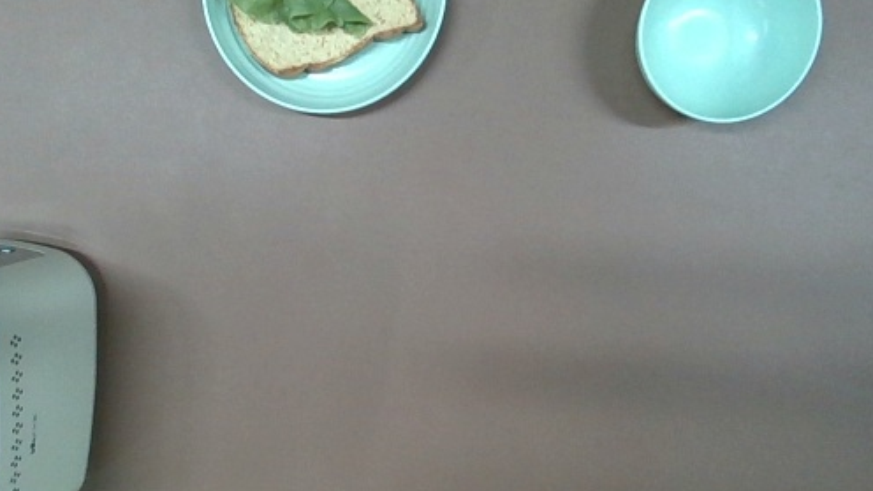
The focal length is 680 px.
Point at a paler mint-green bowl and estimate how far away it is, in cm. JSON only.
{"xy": [731, 16], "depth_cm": 54.8}
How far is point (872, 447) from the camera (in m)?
0.61
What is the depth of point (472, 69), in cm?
57.8
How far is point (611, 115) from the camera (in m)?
0.58
